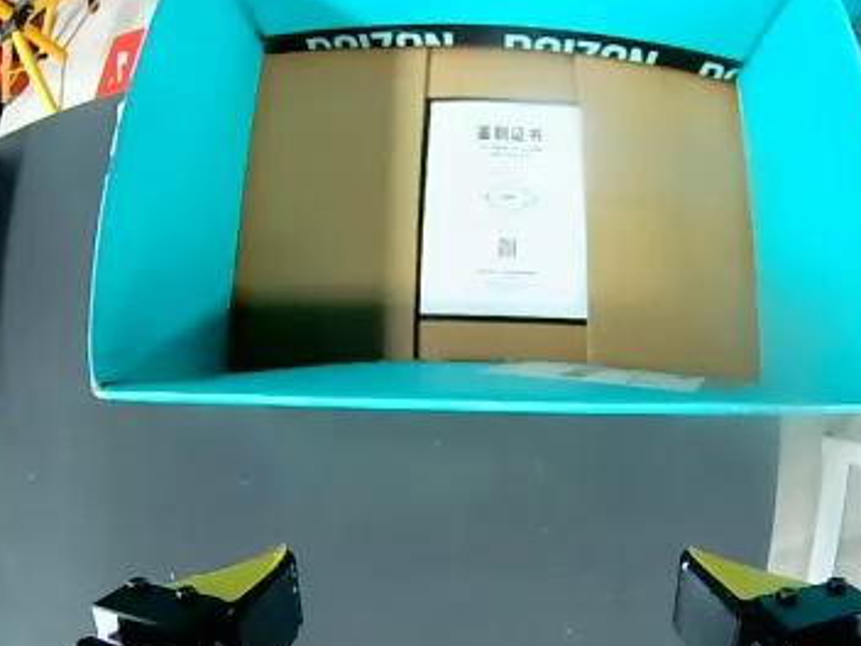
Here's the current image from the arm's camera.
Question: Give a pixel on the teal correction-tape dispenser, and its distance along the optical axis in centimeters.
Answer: The camera can't see the teal correction-tape dispenser from here.

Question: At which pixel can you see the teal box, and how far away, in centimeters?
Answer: column 172, row 216, 25.2 centimeters

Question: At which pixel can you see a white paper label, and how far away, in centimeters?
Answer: column 502, row 204, 34.8 centimeters

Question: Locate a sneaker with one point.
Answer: I'd need a view that shows the sneaker, and this one doesn't.

